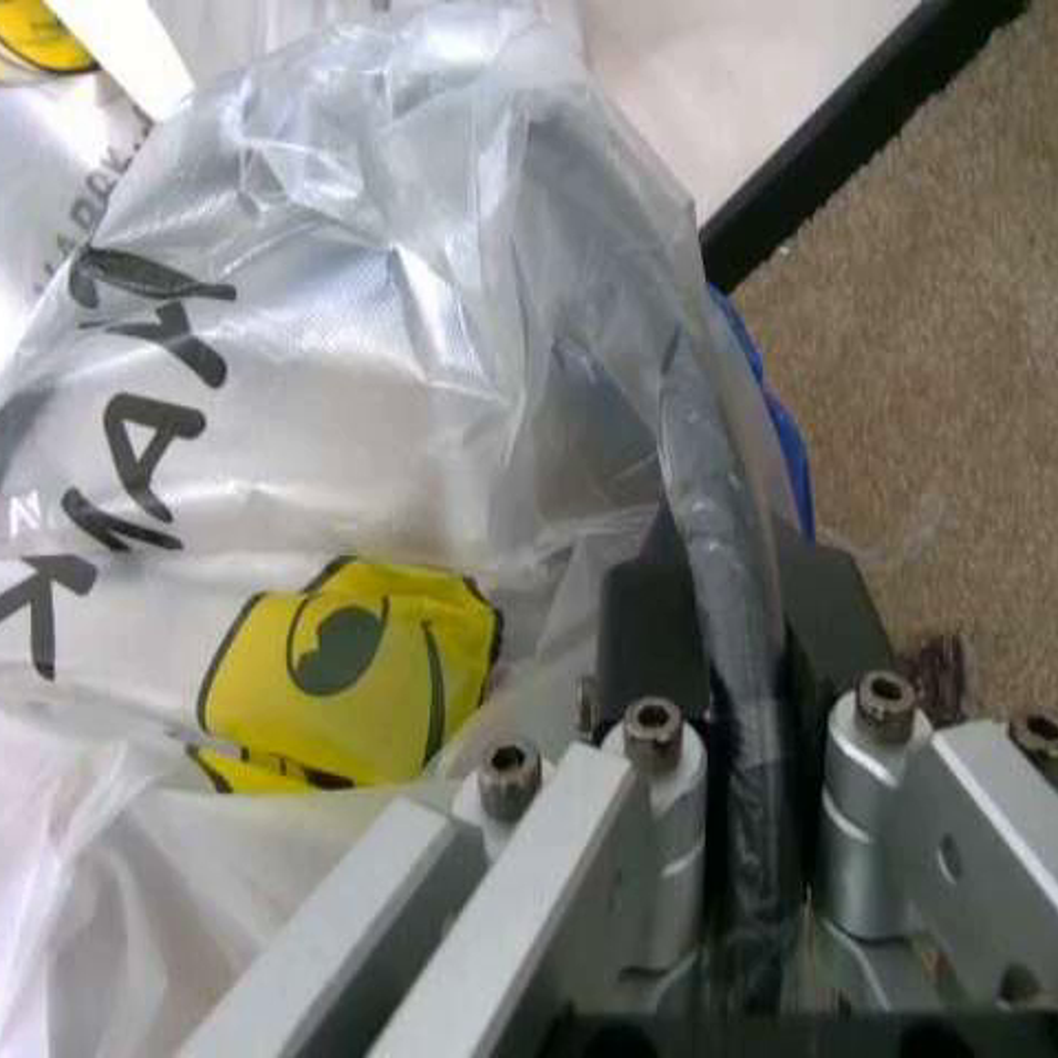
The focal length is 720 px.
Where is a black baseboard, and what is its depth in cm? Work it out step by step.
Pixel: (768, 210)
Opposite edges: (829, 99), (876, 148)
Size in the image = √((876 - 829)² + (148 - 99)²) = 68 px
True size ≈ 4.1 cm
Depth = focal length · true size / size in the image = 720 · 4.1 / 68 = 43.4 cm
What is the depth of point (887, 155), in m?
0.439
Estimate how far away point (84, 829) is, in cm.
13.3
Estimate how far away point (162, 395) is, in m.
0.155
